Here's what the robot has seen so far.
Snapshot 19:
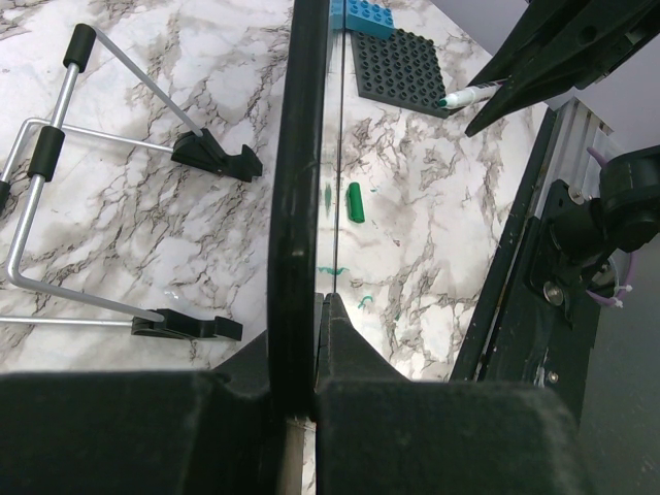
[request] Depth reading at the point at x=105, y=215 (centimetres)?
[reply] 30.4 cm
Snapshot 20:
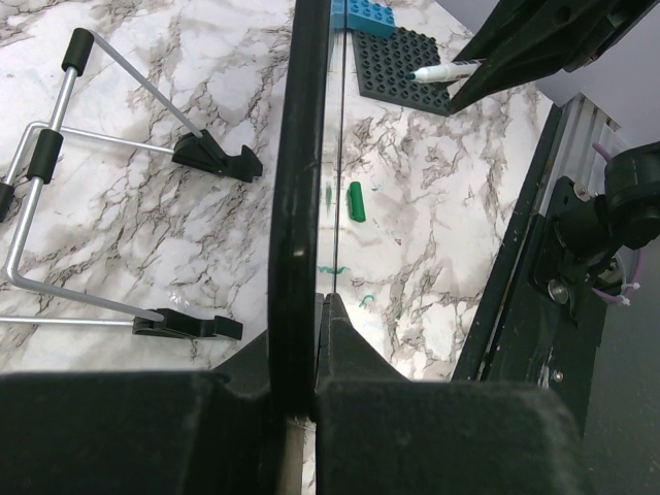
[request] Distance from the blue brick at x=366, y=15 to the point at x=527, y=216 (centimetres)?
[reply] 31.5 cm
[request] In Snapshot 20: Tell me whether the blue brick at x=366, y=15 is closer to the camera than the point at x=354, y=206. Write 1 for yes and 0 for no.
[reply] 0
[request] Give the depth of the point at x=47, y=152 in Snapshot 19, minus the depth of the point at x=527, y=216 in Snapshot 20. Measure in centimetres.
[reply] -31.2 cm
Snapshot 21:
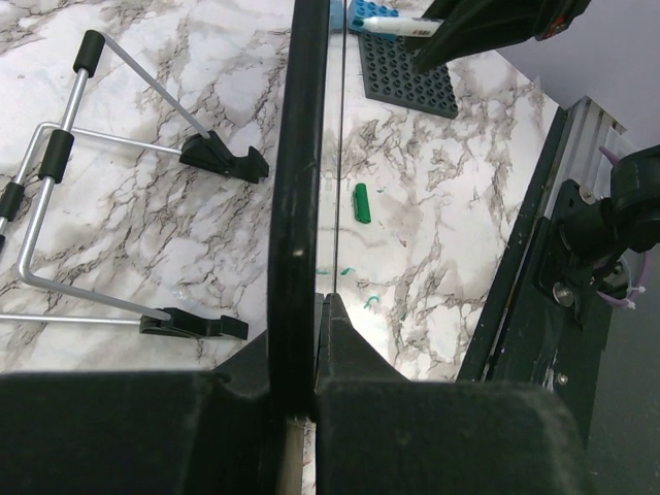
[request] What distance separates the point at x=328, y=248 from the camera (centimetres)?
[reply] 37.0 cm
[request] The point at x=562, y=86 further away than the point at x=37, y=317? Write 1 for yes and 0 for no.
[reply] 1
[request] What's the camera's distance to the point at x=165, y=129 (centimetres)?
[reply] 35.6 cm
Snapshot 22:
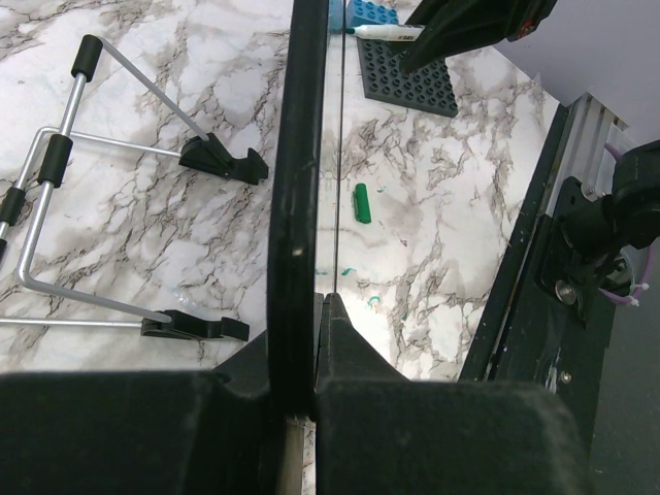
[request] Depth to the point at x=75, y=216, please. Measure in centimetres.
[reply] 30.3 cm
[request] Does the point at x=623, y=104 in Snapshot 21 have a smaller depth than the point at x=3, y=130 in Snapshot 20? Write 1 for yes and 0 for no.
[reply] 0
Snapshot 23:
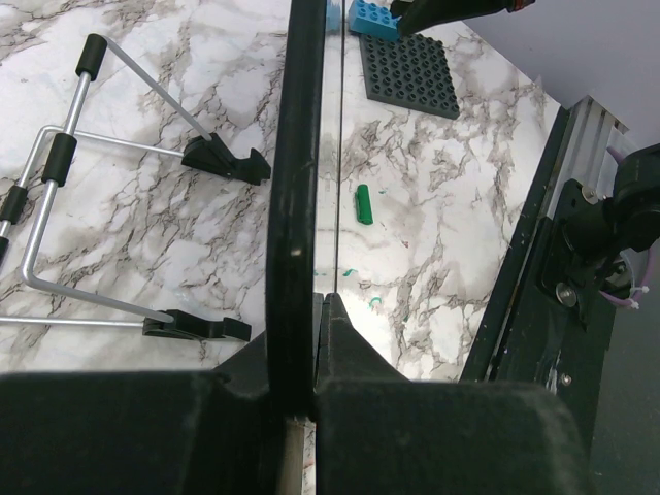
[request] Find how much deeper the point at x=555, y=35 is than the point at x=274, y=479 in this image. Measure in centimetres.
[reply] 55.0 cm
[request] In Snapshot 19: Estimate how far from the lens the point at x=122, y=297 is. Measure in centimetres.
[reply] 28.9 cm
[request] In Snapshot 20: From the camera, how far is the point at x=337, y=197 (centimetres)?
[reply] 39.7 cm
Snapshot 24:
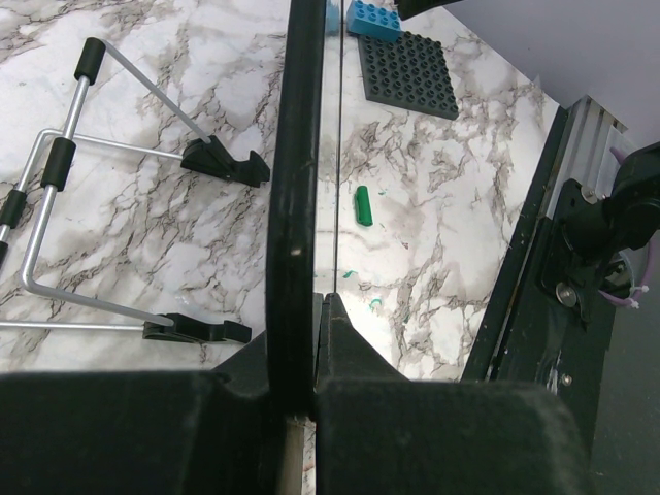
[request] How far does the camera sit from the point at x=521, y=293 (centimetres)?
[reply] 44.5 cm
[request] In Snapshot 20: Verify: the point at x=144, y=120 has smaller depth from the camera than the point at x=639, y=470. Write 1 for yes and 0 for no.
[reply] 1
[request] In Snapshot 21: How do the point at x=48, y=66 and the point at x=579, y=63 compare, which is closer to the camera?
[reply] the point at x=48, y=66
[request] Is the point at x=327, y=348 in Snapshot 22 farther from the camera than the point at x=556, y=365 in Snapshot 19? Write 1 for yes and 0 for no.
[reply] 0
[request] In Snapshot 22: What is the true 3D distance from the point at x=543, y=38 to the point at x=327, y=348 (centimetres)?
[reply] 72.5 cm
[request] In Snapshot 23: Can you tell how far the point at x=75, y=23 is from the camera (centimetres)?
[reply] 36.3 cm
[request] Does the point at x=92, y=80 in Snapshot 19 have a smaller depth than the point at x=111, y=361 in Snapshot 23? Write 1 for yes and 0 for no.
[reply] 0
